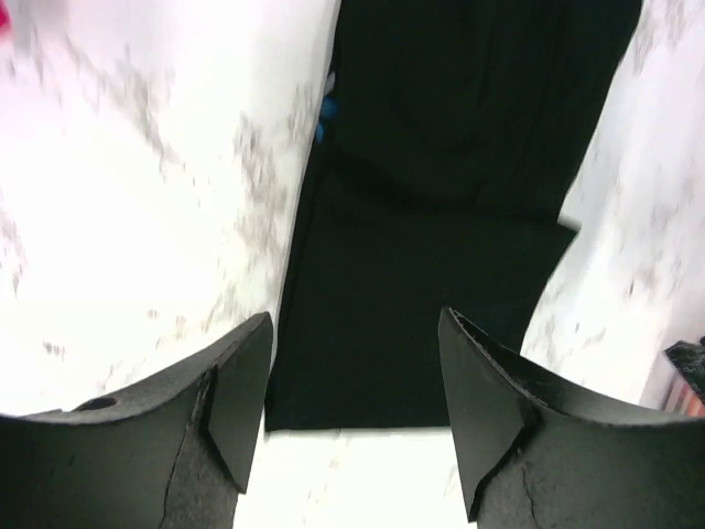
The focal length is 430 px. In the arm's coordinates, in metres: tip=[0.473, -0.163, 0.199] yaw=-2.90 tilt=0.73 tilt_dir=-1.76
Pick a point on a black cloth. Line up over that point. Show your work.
Black cloth: at (438, 179)
Going straight down, the gripper lands at: (268, 238)
Gap right in the picture ≈ 0.133 m
Gap up in the picture ≈ 0.041 m
Picture right, in the arm's axes = (cos(yaw), sin(yaw)) = (cos(-2.90), sin(-2.90)) = (-0.971, -0.239)
Picture up, in the arm's axes = (-sin(yaw), cos(yaw)) = (0.239, -0.971)
Move = gap right * picture right + gap up * picture up = 0.133 * (-0.971, -0.239) + 0.041 * (0.239, -0.971) = (-0.119, -0.072) m
Target = tip + move = (0.473, -0.163) + (-0.119, -0.072) = (0.354, -0.235) m
Distance to move = sqrt((-0.119)^2 + (-0.072)^2) = 0.139 m
Already lined up (within 0.02 m)? 0.139 >= 0.02, so no
